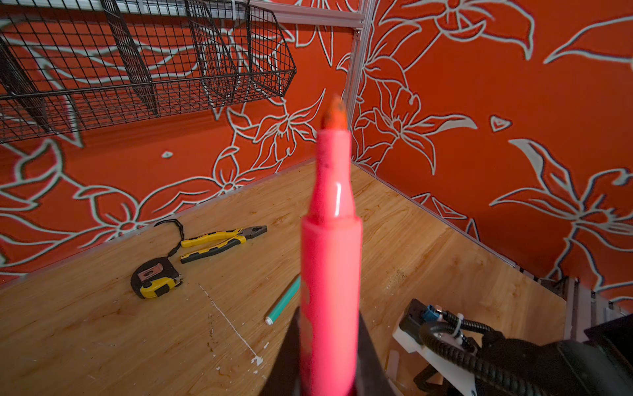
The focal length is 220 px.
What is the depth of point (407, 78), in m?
0.641
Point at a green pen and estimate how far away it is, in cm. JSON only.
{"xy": [291, 292], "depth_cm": 41.8}
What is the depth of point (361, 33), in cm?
67.4
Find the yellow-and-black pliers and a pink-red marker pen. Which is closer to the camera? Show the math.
Yellow-and-black pliers: at (236, 237), depth ≈ 48.5 cm
Pink-red marker pen: at (330, 224), depth ≈ 5.5 cm
Depths: 5.5 < 48.5
Closer to the camera: pink-red marker pen
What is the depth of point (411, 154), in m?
0.714
